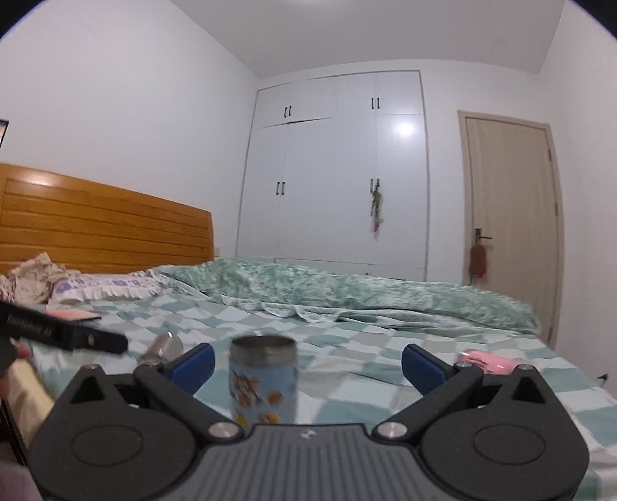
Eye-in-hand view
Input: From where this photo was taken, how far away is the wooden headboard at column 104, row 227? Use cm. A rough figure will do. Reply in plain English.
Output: The estimated depth of the wooden headboard at column 104, row 227 from the camera is 130cm.
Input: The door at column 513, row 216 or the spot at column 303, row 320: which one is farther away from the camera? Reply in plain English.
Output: Between the door at column 513, row 216 and the spot at column 303, row 320, the object deeper in the scene is the door at column 513, row 216.
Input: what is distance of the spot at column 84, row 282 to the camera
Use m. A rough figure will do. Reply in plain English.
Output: The estimated depth of the spot at column 84, row 282 from the camera is 0.88m.
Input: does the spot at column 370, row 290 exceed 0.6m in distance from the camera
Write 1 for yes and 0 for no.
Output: 1
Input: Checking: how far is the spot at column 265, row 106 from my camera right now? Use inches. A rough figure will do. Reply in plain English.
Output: The spot at column 265, row 106 lies at roughly 104in from the camera.
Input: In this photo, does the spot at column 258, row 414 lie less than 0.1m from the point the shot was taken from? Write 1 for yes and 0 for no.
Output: 0
